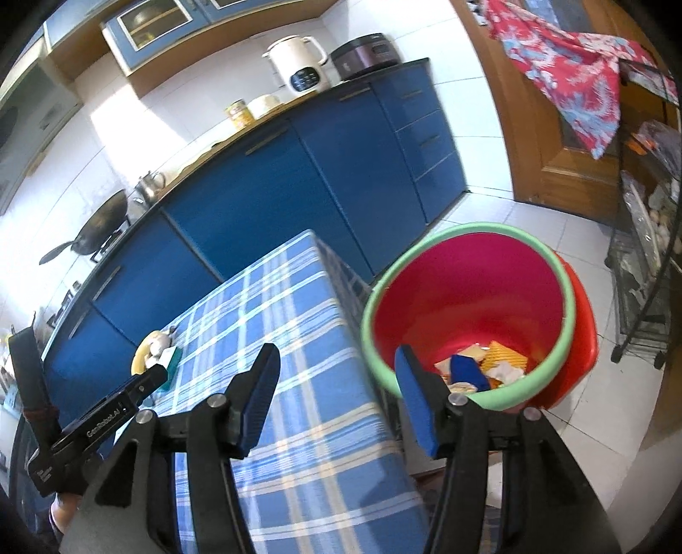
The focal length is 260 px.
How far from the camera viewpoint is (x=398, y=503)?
5.17 inches

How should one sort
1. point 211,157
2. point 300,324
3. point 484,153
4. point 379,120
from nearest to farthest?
1. point 300,324
2. point 211,157
3. point 379,120
4. point 484,153

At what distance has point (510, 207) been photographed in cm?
106.4

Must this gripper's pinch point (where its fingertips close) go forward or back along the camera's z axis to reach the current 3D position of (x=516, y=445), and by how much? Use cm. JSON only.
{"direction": "back", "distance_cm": 7.4}

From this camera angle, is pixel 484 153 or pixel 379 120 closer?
pixel 379 120

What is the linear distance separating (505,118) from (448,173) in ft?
1.44

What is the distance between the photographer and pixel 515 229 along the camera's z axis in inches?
10.58

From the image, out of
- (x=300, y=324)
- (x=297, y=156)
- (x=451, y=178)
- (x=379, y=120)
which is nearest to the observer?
(x=300, y=324)

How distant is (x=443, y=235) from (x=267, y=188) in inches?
23.43

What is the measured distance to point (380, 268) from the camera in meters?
1.12

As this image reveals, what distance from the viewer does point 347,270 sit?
1.925ft

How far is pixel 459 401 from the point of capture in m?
0.07

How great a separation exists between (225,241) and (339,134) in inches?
20.64

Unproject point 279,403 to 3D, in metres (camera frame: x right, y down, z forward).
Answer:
(-0.062, 0.126, 0.246)

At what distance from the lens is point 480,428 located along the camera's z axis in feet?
0.20

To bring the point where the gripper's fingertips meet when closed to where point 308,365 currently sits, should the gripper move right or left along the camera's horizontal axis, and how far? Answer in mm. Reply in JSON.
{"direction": "left", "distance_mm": 34}

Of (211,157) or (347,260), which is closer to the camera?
(211,157)

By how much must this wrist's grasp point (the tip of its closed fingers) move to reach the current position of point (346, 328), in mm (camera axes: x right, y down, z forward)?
(7, 15, 157)

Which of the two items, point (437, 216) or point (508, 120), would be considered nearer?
point (508, 120)

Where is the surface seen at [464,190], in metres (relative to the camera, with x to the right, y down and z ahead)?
(0.703, -0.511, 1.285)

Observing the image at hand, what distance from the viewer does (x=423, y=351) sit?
42.6 centimetres

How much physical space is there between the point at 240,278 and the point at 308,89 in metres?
0.79

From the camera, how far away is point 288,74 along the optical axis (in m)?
0.76

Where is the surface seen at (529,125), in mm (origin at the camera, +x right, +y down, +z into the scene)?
(781, -642, 715)

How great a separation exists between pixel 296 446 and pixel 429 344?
305 mm

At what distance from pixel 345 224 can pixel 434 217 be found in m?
0.53

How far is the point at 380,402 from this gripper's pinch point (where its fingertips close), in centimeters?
11.7
